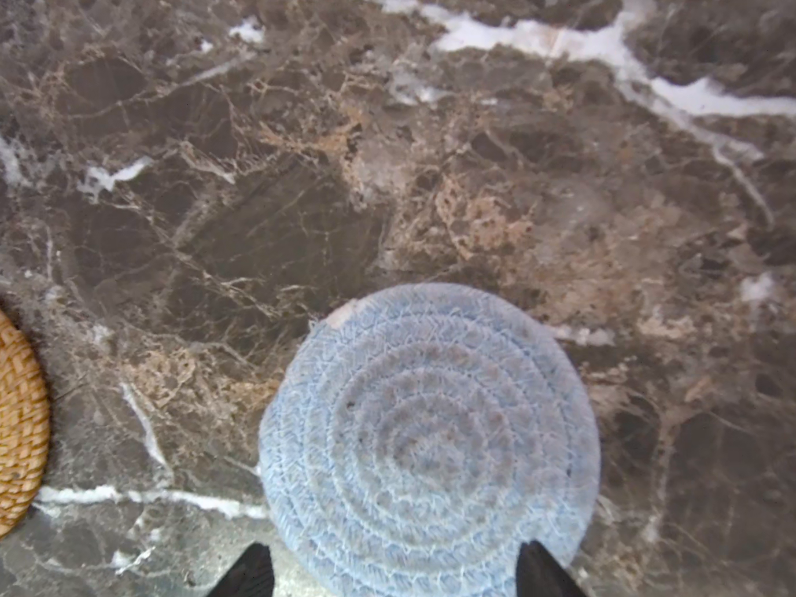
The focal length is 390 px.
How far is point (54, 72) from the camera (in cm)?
14.9
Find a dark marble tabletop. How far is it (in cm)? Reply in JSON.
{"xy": [682, 235], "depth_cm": 11.5}
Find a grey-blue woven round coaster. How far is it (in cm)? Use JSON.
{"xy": [428, 452], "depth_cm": 12.5}
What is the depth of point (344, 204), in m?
0.132
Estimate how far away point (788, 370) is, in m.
0.112
